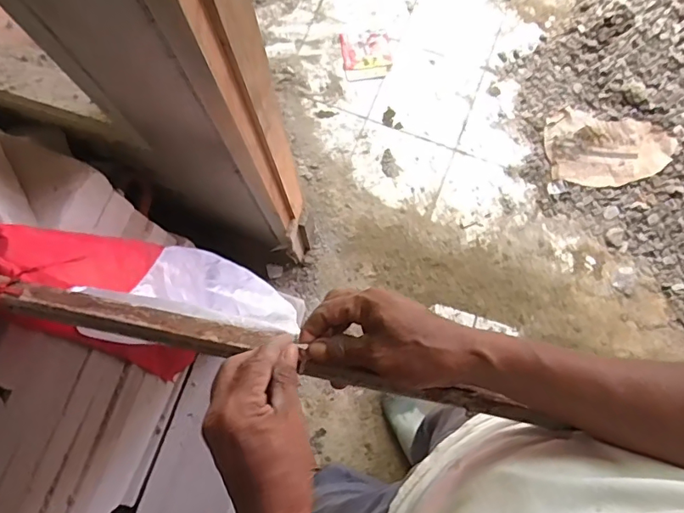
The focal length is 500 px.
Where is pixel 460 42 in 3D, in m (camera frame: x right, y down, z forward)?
(0.377, -0.679, 1.598)

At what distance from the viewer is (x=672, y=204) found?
1403 mm

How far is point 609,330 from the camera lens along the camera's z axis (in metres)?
1.378

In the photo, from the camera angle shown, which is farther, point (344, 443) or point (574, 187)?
point (574, 187)

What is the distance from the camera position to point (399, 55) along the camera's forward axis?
159.2 centimetres

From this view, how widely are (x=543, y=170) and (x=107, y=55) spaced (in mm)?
1271

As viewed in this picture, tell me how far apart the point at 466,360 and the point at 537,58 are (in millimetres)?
1467

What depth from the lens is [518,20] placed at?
5.278 ft

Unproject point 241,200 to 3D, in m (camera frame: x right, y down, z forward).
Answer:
(-0.205, -0.115, 1.021)

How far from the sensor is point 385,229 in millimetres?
1469

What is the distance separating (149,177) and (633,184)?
4.300 ft

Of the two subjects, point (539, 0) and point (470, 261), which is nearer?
point (470, 261)

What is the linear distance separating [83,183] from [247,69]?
0.237 meters

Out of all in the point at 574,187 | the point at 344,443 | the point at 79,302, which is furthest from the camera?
the point at 574,187

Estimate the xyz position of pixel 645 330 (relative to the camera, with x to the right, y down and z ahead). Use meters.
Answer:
(0.821, 0.201, 1.358)

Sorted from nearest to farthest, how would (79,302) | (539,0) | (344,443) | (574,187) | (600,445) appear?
(600,445)
(79,302)
(344,443)
(574,187)
(539,0)

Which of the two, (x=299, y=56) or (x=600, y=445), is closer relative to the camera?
(x=600, y=445)

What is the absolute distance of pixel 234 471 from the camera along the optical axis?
358 millimetres

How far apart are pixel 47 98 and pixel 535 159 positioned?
1271 millimetres

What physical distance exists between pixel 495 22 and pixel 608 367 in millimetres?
1522

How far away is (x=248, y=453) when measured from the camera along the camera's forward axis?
34.7cm

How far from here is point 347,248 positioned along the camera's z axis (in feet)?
4.760

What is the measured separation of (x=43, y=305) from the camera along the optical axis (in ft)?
1.458
